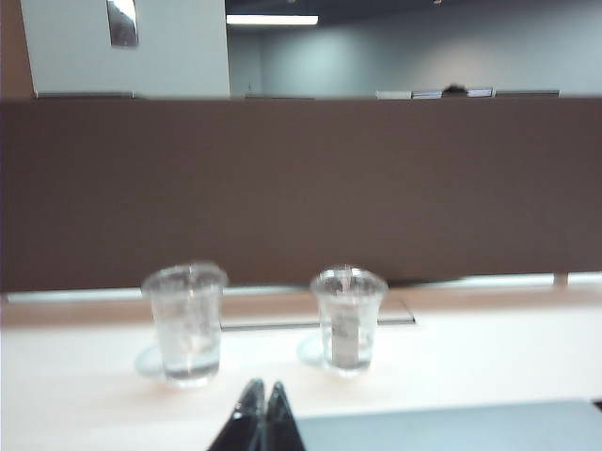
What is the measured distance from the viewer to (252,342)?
598 millimetres

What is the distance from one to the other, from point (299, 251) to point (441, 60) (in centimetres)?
362.8

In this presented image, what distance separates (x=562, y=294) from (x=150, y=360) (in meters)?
0.680

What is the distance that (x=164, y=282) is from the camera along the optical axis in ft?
1.609

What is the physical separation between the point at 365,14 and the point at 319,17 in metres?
0.416

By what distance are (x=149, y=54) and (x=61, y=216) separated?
3.172ft

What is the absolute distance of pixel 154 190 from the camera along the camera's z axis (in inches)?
27.38

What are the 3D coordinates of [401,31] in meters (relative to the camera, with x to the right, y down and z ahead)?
(0.831, -1.763, 3.869)

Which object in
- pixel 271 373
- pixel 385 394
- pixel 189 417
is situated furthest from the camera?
pixel 271 373

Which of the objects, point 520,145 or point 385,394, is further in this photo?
point 520,145

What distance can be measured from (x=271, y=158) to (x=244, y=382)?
352mm

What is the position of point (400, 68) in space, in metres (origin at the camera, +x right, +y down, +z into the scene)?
(0.841, -1.464, 3.951)

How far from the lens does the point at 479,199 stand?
736 millimetres

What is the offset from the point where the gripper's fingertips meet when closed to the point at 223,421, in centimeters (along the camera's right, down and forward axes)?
(-7.8, 16.2, 34.4)

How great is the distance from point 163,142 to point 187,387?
1.239 ft

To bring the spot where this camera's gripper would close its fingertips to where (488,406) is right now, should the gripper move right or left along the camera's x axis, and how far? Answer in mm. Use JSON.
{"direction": "right", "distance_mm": 188}

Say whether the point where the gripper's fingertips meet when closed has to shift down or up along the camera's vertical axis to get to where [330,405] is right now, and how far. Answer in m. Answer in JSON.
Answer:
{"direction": "down", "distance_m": 0.155}

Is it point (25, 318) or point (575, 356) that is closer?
point (575, 356)

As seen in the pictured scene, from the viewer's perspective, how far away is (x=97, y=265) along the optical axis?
727 millimetres

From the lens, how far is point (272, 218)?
722 mm

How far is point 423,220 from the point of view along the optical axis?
741 mm

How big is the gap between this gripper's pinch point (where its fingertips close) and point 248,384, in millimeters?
418

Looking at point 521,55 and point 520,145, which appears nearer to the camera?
point 520,145

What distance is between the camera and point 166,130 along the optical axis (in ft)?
2.202

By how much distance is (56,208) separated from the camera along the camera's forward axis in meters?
0.694

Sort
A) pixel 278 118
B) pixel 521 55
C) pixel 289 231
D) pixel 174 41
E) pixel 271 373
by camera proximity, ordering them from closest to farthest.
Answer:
pixel 271 373
pixel 278 118
pixel 289 231
pixel 174 41
pixel 521 55

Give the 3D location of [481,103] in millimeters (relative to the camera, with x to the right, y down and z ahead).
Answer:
(278, -199, 693)
